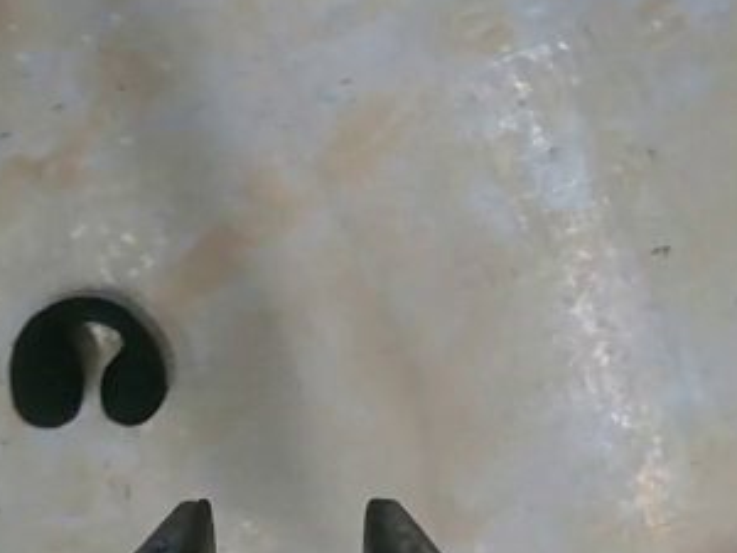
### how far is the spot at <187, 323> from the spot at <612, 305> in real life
It's about 7.6 cm.

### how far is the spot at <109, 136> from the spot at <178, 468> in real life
It's about 6.0 cm.

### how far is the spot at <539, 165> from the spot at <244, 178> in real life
It's about 5.1 cm.

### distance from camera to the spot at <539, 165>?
Maybe 18.7 cm.

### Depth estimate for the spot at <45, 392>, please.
18.7 cm from the camera.

